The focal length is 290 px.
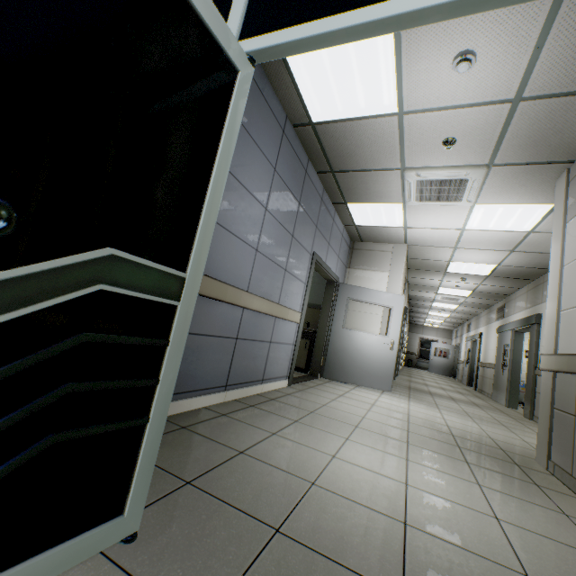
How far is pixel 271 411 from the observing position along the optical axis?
2.92 meters

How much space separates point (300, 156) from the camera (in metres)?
3.87

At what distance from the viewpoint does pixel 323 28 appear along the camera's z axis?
3.69 feet

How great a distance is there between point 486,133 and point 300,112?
2026 mm

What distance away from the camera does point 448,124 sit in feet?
10.0

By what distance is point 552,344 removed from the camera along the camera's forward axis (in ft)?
10.1

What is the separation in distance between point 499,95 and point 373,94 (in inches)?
44.0

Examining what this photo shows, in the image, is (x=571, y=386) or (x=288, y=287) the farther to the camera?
(x=288, y=287)

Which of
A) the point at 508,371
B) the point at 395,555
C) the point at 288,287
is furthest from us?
the point at 508,371

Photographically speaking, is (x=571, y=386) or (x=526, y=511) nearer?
(x=526, y=511)

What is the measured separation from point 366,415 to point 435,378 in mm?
12585

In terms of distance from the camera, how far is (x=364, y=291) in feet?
20.3

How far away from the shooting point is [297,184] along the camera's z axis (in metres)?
3.91

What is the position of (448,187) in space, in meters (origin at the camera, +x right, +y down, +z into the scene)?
(2.26, -1.41, 4.05)

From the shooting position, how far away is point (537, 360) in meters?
6.43

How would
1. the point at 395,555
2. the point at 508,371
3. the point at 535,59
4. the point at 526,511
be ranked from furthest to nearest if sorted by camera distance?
the point at 508,371
the point at 535,59
the point at 526,511
the point at 395,555

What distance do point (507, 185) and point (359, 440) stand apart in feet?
12.4

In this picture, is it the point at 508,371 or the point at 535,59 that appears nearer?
the point at 535,59

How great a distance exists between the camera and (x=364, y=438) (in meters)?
2.68

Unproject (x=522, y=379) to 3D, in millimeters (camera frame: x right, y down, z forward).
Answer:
(8351, 3254, 10258)

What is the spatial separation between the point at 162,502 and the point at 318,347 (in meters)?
4.98

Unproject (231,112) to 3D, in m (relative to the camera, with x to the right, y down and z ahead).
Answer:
(-0.24, -0.76, 1.24)

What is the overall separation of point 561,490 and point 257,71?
4.58m
